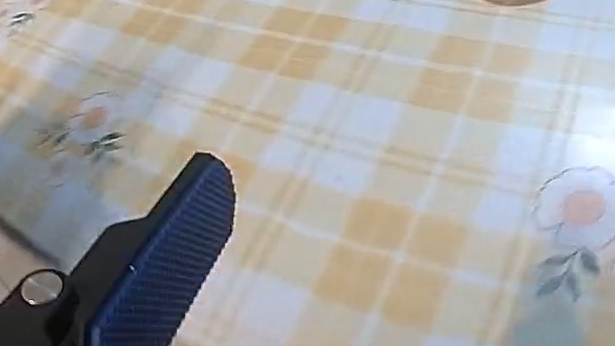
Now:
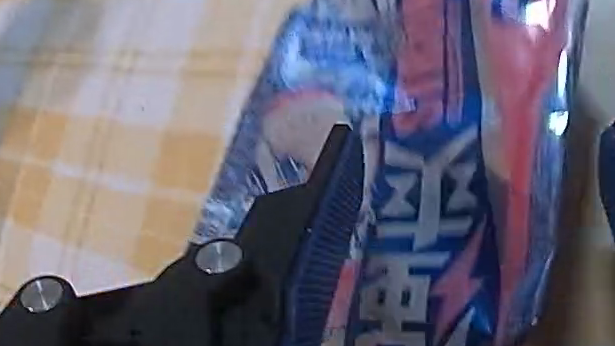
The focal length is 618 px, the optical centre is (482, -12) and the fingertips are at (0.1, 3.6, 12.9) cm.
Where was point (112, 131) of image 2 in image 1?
[304, 188]
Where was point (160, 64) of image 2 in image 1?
[356, 149]
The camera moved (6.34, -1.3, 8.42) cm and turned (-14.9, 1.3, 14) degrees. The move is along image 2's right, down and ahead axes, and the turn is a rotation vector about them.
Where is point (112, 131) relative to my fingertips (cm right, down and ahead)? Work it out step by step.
Same point in image 1: (304, 188)
Lens distortion: too large to triangulate
Depth by eye ≈ 19.0 cm
Right of the camera ≈ -13.4 cm
Down from the camera ≈ 5.2 cm
Offset = (right, down, depth) - fingertips = (-13.4, 5.2, 19.0) - (0.1, 3.6, 12.9) = (-13.5, 1.6, 6.1) cm
Between the fingers? no
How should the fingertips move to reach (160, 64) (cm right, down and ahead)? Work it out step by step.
Same point in image 1: (356, 149)
Lens distortion: too large to triangulate
Depth by eye ≈ 20.1 cm
Right of the camera ≈ -11.7 cm
Down from the camera ≈ 2.8 cm
Offset = (right, down, depth) - fingertips = (-11.7, 2.8, 20.1) - (0.1, 3.6, 12.9) = (-11.8, -0.8, 7.2) cm
Between the fingers? no
